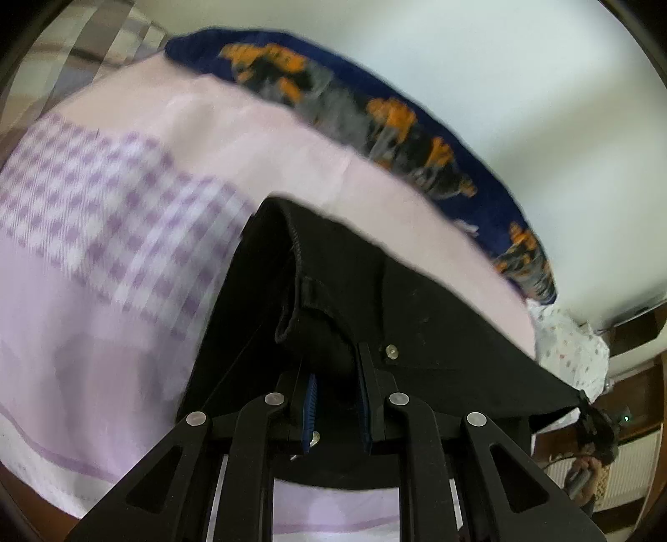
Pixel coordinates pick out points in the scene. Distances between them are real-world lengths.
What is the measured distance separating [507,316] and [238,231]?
0.591m

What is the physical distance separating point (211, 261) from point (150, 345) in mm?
75

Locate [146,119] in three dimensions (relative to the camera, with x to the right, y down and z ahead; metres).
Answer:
(-0.177, -0.153, 0.157)

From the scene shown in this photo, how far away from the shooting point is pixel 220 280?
17.2 cm

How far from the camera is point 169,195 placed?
0.539 feet

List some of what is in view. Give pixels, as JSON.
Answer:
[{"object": "metal button", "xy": [390, 352]}, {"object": "black pants", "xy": [375, 300]}]

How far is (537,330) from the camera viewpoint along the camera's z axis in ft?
2.679

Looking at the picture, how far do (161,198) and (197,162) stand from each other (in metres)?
0.054

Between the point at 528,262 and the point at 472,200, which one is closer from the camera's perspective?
the point at 472,200

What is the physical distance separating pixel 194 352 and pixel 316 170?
0.234 m

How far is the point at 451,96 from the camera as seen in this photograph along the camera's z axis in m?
0.362

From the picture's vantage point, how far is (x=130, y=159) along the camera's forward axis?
0.142 metres

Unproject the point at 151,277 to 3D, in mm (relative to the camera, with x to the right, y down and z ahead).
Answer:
(-121, -2, 140)

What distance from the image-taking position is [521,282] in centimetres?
56.1

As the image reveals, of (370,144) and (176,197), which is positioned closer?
(176,197)

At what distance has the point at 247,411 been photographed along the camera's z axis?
0.220 feet

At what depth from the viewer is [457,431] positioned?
6.2cm
